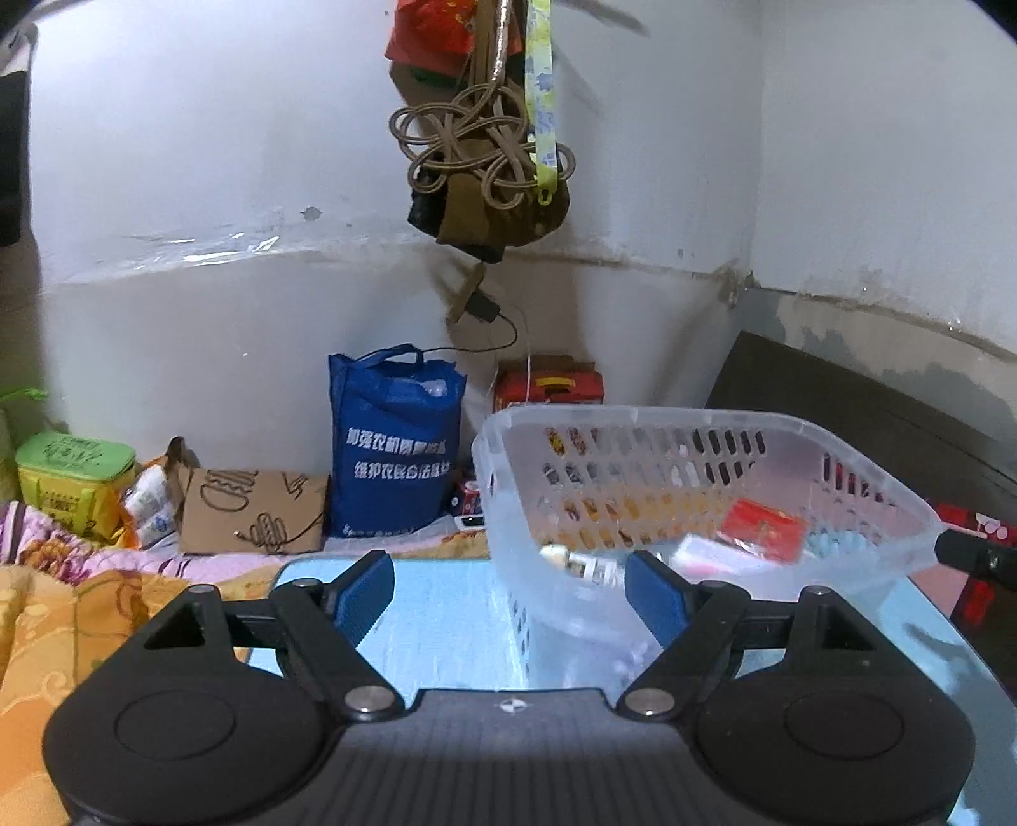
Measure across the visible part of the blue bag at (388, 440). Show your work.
Actual size ~ 24.3 cm
Opposite edges: (332, 440), (459, 441)
Size in the image = sqrt((459 - 332)**2 + (441 - 440)**2) = 127 px
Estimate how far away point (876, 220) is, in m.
0.772
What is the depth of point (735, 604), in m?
0.085
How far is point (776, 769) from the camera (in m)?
0.043
